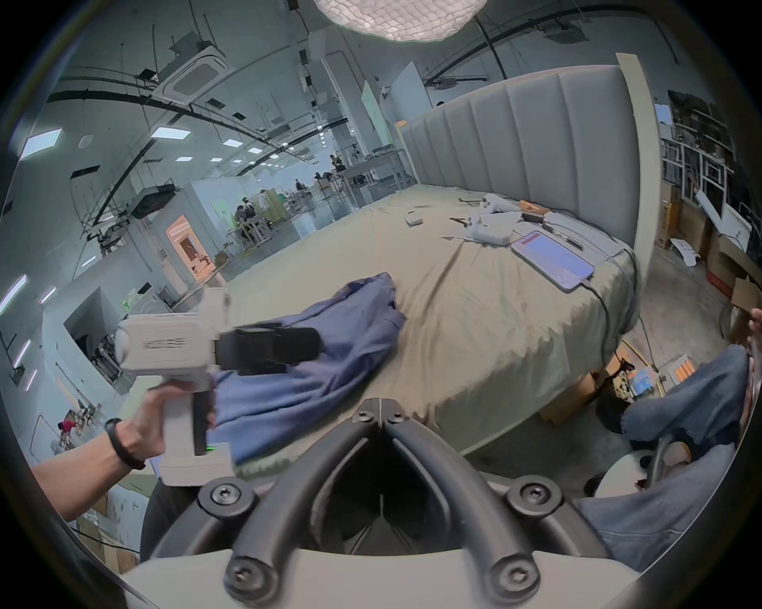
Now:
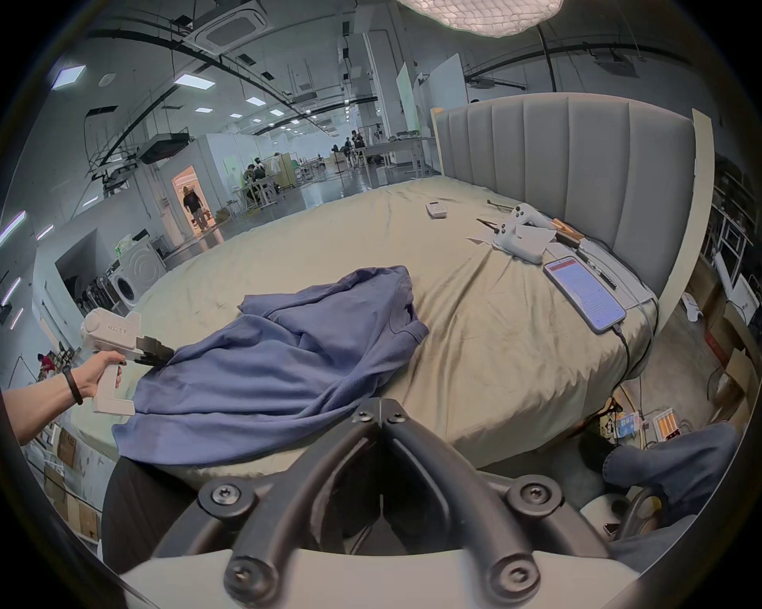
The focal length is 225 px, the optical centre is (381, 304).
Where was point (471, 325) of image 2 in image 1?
[446, 308]
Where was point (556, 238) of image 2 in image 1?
[523, 218]
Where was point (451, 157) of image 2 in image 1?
[421, 165]
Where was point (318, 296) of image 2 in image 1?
[318, 310]
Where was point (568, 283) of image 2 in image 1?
[534, 255]
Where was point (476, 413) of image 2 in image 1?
[455, 376]
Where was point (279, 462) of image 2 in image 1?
[299, 445]
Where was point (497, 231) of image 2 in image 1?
[465, 225]
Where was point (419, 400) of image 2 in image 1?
[407, 374]
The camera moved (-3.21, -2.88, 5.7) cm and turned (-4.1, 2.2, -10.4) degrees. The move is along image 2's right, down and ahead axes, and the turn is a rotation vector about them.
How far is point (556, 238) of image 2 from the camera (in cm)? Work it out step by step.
In image 1: (523, 218)
Lens distortion: too large to triangulate
Estimated depth: about 38.5 cm
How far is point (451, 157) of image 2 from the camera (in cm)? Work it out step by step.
In image 1: (421, 165)
Lens distortion: too large to triangulate
Estimated depth: about 88.9 cm
